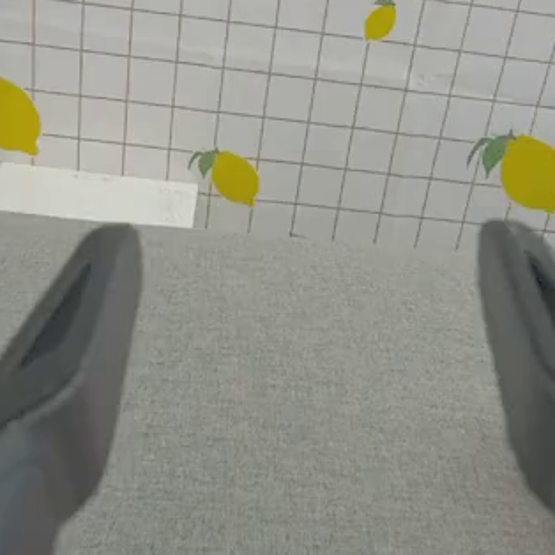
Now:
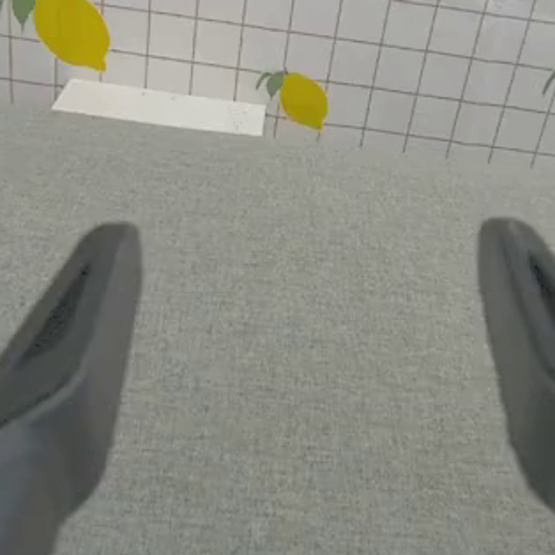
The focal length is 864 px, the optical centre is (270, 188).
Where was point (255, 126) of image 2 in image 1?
[188, 206]
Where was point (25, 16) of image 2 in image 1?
out of view
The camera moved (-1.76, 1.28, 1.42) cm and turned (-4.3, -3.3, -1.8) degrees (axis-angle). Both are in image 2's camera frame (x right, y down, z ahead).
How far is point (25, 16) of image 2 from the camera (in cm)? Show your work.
In image 1: out of view, so can't triangulate
Depth by eye ≈ 92.7 cm
